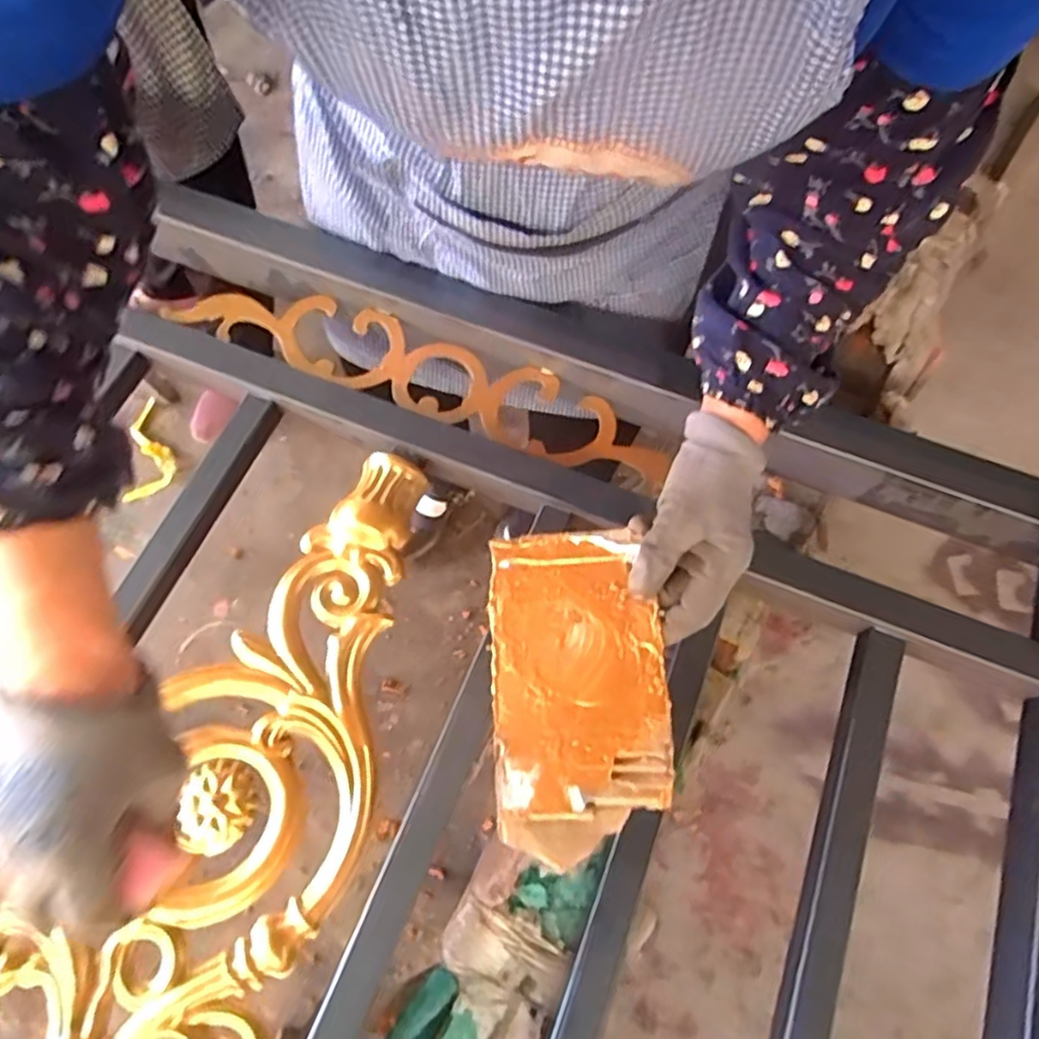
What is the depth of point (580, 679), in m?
0.43
